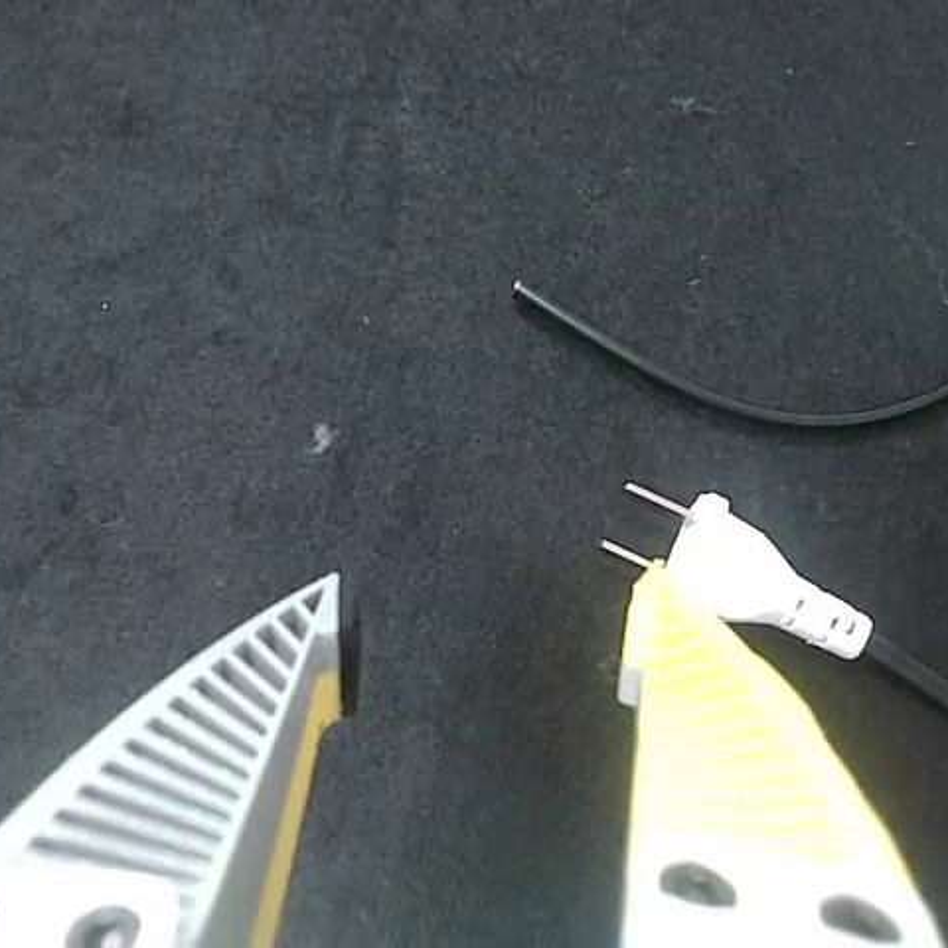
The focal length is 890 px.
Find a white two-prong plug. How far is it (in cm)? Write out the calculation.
Position in the image: (721, 561)
Opposite edges: (630, 483), (833, 653)
Apparent span = sqrt((833 - 630)**2 + (653 - 483)**2) = 265 px
Actual span ~ 4.8 cm
Depth = focal length * actual span / apparent span = 890 * 4.8 / 265 = 16.1 cm
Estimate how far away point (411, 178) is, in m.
0.199
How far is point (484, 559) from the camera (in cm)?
17.9
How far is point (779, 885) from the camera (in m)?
0.073
